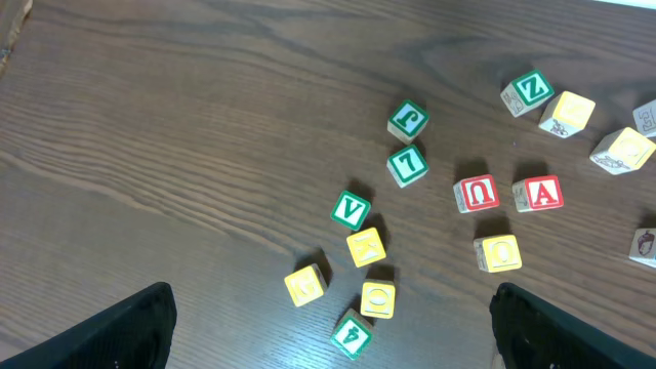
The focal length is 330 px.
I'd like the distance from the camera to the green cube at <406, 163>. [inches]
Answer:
approx. 12.7 in
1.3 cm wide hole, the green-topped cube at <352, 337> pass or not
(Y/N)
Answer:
N
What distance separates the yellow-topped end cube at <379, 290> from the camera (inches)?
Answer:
approx. 12.1 in
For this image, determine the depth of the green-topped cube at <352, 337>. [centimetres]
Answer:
approx. 30.6 cm
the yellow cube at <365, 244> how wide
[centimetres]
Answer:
approx. 3.0 cm
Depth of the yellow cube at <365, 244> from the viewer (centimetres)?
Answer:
approx. 31.7 cm
